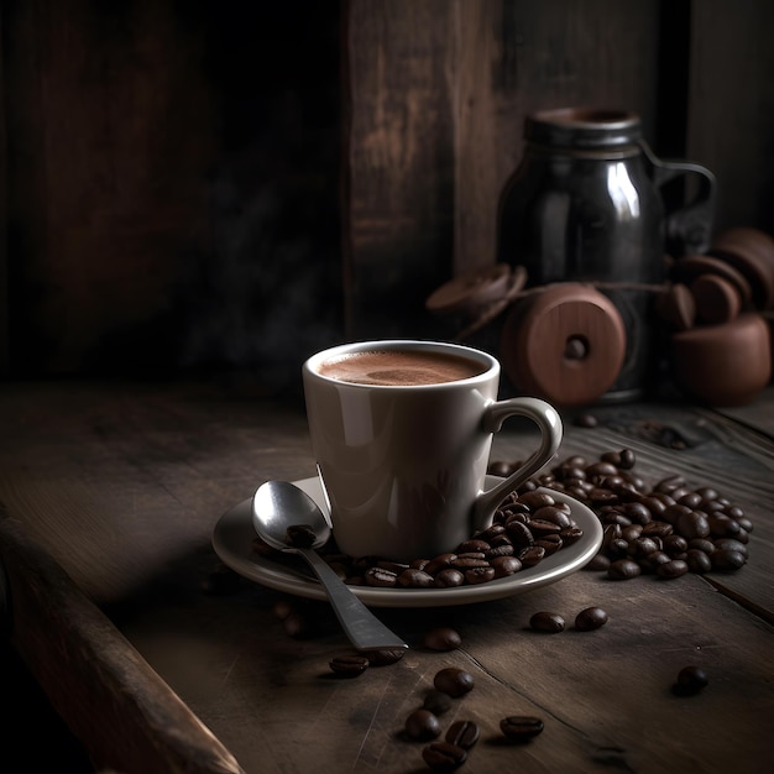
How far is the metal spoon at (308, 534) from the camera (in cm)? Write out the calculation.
Edge pixels: (259, 486), (403, 651)
Physical size across the view: about 8.6 cm
Size in pixels = sqrt((403 - 259)^2 + (651 - 486)^2) = 219 px
Focal length: about 1770 px
Distance = focal length * physical size / size in pixels = 1770 * 8.6 / 219 = 69.5 cm
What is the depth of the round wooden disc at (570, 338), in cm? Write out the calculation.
Edge pixels: (499, 347), (626, 346)
Physical size across the view: about 6.6 cm
Size in pixels = sqrt((626 - 499)^2 + (347 - 346)^2) = 127 px
Distance = focal length * physical size / size in pixels = 1770 * 6.6 / 127 = 92.0 cm
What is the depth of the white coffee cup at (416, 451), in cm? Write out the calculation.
Edge pixels: (309, 433), (562, 433)
Physical size across the view: about 9.9 cm
Size in pixels = 562 - 309 = 253 px
Distance = focal length * physical size / size in pixels = 1770 * 9.9 / 253 = 69.3 cm
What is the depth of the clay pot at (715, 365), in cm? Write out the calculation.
Edge pixels: (671, 359), (772, 360)
Physical size across the view: about 5.5 cm
Size in pixels = sqrt((772 - 671)^2 + (360 - 359)^2) = 101 px
Distance = focal length * physical size / size in pixels = 1770 * 5.5 / 101 = 96.4 cm
